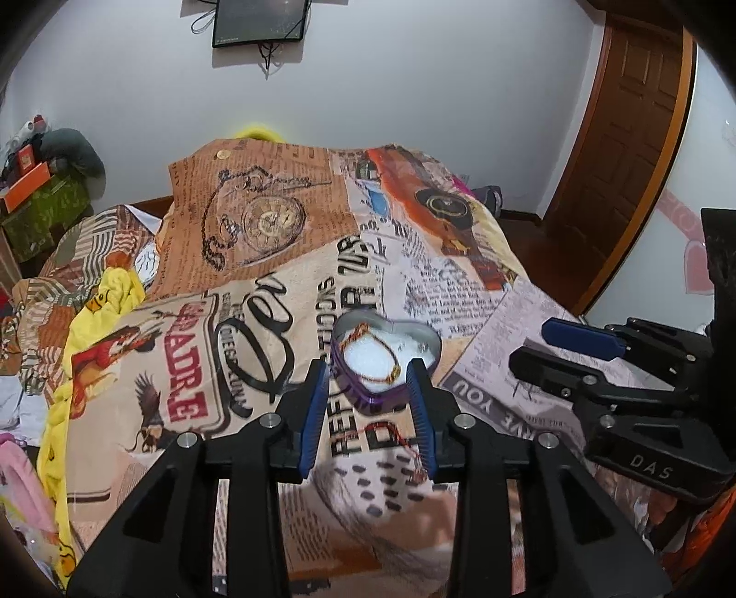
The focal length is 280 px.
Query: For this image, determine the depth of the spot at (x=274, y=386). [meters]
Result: 0.246 m
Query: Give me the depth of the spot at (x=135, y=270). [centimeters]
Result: 46.0 cm
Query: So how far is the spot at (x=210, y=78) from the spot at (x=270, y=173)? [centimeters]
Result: 92.5 cm
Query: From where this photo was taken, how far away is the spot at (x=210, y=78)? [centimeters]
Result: 83.5 cm
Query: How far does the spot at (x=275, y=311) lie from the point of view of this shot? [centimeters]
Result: 31.4 cm
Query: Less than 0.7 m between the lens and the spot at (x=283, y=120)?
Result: no
